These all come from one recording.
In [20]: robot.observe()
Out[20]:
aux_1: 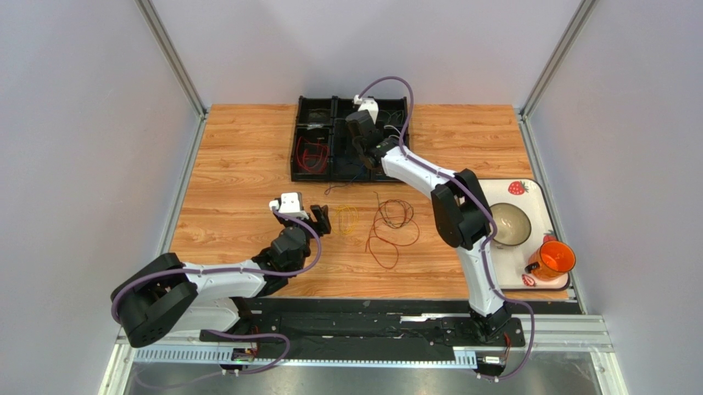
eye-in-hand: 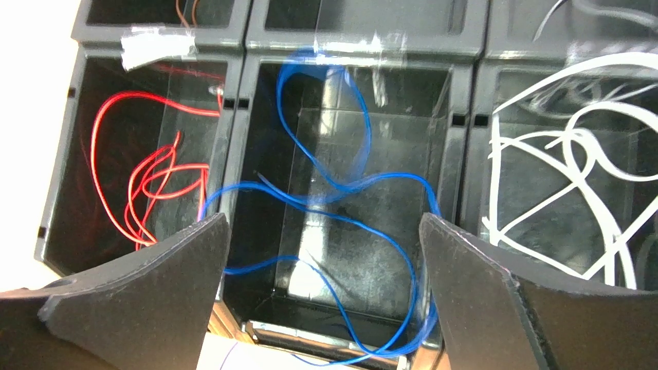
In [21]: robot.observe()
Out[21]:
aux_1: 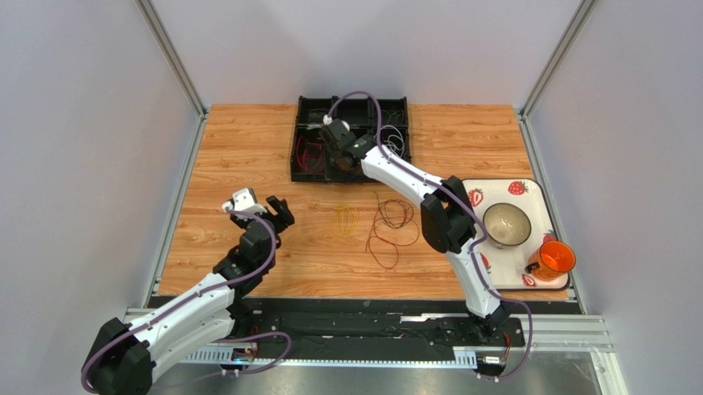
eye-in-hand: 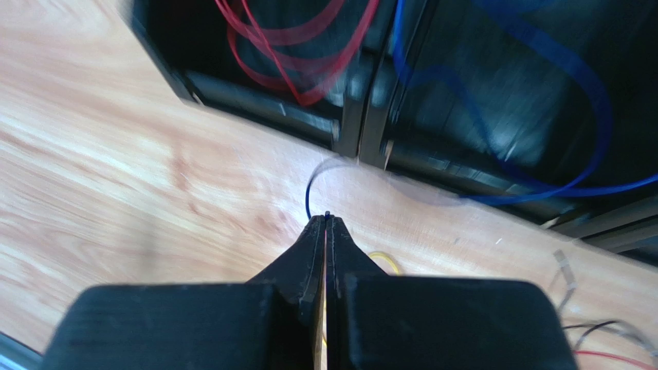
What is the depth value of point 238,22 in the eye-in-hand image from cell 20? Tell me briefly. Approximately 178 mm.
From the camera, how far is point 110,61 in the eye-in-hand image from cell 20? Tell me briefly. Estimated at 211 mm.
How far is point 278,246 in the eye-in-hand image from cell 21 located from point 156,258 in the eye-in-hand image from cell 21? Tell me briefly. Approximately 122 mm.
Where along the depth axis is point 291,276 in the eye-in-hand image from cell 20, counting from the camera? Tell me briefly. 244 mm or so.
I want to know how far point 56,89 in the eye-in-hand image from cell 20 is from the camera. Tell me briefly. Depth: 316 mm.
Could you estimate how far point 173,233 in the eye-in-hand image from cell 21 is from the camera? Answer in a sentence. It's about 282 mm away.
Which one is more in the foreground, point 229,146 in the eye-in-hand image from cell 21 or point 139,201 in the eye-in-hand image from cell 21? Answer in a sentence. Point 229,146 in the eye-in-hand image from cell 21 is closer.
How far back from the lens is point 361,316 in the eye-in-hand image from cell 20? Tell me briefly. Somewhere near 228 mm.
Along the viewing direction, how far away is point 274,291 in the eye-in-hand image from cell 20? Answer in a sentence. It's 245 mm away.
